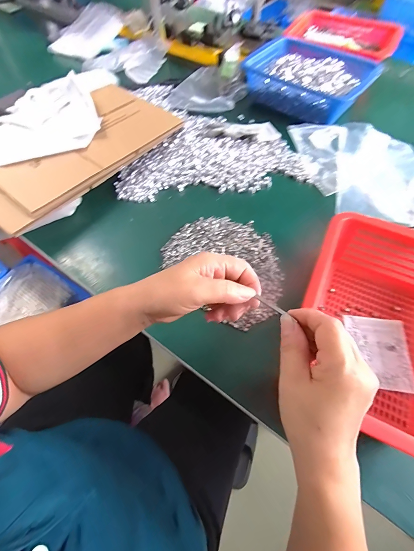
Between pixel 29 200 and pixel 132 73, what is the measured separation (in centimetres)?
62.0

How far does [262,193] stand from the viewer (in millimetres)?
600

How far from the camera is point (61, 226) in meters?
0.565

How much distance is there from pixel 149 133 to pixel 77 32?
67.5cm

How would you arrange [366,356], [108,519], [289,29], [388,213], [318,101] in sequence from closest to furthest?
[108,519]
[366,356]
[388,213]
[318,101]
[289,29]

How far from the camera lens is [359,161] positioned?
1.961 ft

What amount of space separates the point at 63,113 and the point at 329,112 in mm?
653

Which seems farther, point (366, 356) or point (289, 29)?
point (289, 29)

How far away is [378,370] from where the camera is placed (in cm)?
39.2

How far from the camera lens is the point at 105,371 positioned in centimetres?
73.8

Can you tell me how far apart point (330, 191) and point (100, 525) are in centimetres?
63.2

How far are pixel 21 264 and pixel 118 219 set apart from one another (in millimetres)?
548

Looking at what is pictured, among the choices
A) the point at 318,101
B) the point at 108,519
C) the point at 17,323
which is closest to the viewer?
the point at 108,519

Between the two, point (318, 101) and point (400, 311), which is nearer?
point (400, 311)

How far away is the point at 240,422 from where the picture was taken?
1.850ft

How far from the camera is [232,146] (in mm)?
644

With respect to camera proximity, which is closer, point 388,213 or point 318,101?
point 388,213

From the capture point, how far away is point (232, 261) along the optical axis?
27.4 cm

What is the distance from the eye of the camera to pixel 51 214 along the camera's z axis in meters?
0.517

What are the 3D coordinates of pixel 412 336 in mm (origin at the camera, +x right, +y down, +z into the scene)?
(323, 96, 418)

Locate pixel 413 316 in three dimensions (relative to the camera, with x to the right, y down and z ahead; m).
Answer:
(0.337, 0.067, 0.433)

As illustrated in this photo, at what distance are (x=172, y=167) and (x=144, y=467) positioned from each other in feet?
1.874

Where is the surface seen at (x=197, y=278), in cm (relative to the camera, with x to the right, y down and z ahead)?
(-0.9, 0.3, 25.1)
